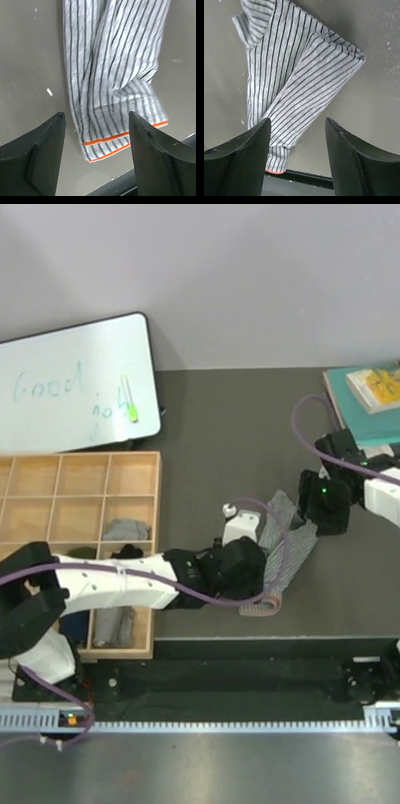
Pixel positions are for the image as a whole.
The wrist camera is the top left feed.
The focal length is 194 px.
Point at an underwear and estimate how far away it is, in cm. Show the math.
Position in the image: (117, 47)
Opposite edges: (65, 67), (157, 67)
Apparent span = 157 - 65 = 92 px
True span ≈ 8.4 cm
Depth = focal length * true span / apparent span = 194 * 8.4 / 92 = 17.7 cm
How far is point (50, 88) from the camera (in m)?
0.178
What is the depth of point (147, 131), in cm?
10.1
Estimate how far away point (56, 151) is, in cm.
11.8
